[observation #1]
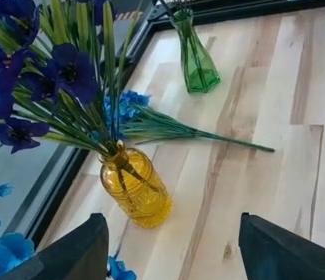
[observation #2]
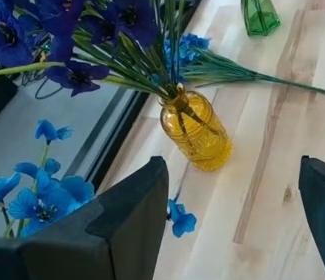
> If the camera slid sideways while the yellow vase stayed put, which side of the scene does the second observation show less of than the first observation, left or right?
right
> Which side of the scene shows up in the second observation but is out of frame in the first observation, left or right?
left
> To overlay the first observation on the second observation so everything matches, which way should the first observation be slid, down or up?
up
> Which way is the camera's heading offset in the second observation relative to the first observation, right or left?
left
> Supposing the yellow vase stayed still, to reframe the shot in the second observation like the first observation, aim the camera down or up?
up
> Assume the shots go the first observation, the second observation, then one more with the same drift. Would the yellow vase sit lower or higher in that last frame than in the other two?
higher
